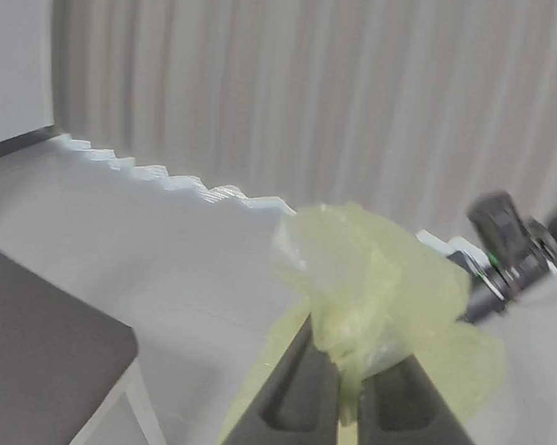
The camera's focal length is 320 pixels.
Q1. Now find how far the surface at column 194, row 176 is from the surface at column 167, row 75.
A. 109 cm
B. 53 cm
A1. B

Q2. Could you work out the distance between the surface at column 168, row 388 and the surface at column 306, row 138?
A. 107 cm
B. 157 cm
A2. A

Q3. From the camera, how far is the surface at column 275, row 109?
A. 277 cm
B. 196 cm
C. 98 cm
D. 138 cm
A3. D

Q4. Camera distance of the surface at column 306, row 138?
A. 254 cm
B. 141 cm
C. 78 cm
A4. B

